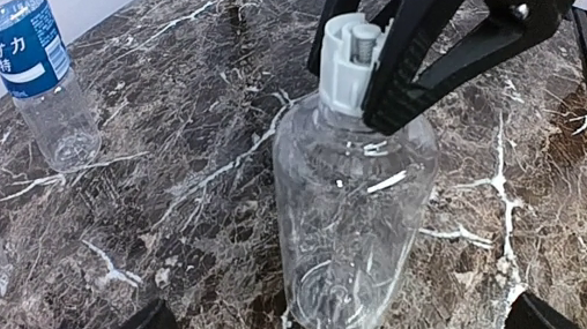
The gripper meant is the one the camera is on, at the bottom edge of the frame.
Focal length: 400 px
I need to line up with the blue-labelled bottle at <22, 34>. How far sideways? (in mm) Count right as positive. -238
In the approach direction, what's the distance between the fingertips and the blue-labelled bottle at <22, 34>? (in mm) 170
